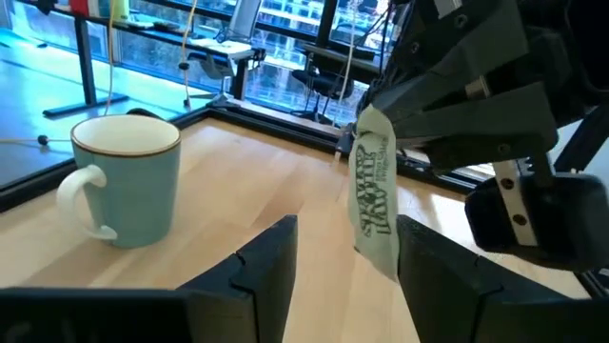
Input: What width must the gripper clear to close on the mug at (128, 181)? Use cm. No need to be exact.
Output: 10 cm
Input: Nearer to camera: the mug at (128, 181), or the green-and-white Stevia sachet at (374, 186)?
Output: the green-and-white Stevia sachet
